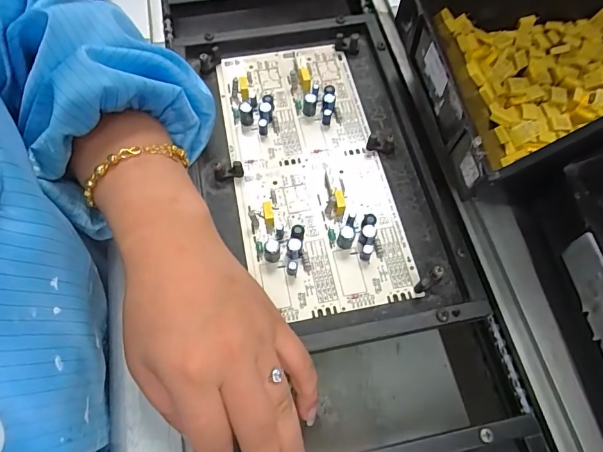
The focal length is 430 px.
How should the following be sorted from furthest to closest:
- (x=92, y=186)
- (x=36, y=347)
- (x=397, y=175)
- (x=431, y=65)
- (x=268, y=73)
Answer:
(x=268, y=73)
(x=397, y=175)
(x=431, y=65)
(x=92, y=186)
(x=36, y=347)

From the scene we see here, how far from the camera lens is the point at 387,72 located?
336 millimetres

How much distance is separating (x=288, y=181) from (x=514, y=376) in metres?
0.18

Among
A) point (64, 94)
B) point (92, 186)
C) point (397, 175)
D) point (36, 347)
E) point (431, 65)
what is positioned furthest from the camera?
point (397, 175)

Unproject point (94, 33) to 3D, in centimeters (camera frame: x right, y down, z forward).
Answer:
(-11.1, -10.4, 22.6)

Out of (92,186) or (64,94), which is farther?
(92,186)

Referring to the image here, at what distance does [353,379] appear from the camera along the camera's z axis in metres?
0.35

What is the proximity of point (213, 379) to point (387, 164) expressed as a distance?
0.643 ft

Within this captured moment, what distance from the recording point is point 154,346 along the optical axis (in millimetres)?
186

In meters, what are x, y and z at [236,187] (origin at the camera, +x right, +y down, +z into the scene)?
(-0.045, -0.027, 0.296)

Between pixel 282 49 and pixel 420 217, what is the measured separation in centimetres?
18.6

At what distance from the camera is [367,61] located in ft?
1.16

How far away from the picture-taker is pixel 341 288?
26.6 cm

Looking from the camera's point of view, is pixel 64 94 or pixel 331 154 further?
pixel 331 154

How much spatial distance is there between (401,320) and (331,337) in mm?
42

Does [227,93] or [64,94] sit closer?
[64,94]

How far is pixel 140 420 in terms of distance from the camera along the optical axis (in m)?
0.22

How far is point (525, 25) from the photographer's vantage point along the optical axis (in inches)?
13.08

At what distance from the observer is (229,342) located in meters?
0.19

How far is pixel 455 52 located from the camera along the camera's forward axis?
0.30 metres

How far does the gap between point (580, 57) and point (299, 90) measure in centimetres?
21.6

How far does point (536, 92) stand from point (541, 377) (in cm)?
20.2

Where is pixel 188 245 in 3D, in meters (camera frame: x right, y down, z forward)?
(-0.056, 0.010, 0.212)
